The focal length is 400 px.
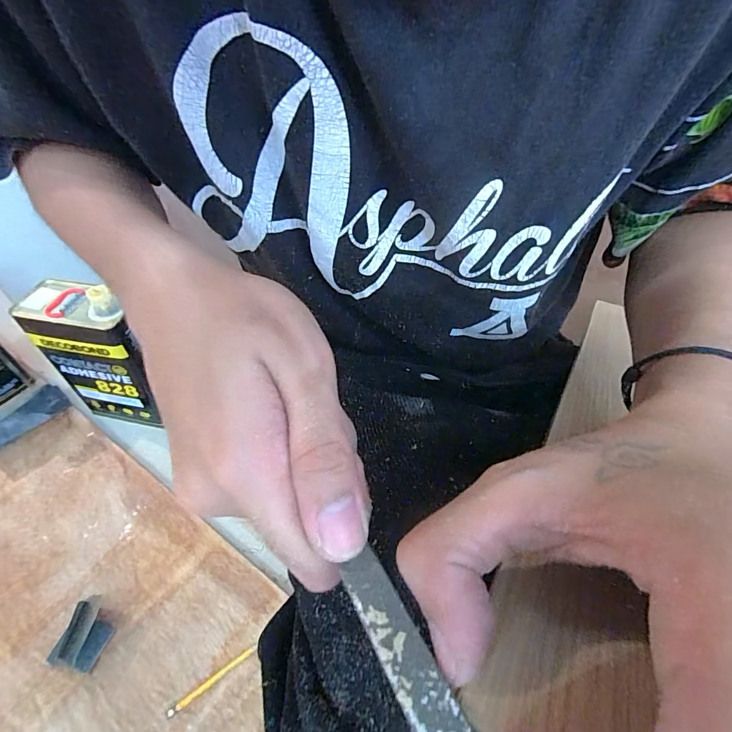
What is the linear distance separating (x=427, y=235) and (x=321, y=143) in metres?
0.068

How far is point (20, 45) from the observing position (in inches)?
6.95

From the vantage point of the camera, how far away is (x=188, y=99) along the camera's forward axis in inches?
6.68

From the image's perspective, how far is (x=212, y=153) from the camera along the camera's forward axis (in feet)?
0.613

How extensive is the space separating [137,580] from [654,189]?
675 millimetres

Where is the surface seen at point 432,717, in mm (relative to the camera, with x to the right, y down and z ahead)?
(13, 72, 83)

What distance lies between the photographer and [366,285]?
243 mm

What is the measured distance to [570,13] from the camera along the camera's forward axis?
14.3cm

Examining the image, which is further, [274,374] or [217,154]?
[217,154]

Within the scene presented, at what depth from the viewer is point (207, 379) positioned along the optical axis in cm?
12.3

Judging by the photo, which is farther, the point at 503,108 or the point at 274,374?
the point at 503,108

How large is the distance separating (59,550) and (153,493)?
0.436ft

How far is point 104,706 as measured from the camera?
448 mm

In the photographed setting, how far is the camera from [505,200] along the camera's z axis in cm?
18.3

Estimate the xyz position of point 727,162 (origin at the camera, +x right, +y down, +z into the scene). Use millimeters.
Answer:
(166, -93, 192)

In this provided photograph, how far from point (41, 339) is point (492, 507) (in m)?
0.692

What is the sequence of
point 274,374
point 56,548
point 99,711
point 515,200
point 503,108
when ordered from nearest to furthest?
point 274,374
point 503,108
point 515,200
point 99,711
point 56,548

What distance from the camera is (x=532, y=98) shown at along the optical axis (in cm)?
16.0

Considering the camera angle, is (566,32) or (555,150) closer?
(566,32)

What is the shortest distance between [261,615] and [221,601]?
5.7 cm

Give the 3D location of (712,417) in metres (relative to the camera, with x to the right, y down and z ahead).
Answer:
(0.104, 0.015, 0.124)

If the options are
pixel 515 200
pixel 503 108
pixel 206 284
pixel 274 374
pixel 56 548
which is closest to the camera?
pixel 274 374

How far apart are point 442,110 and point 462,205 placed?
39 millimetres
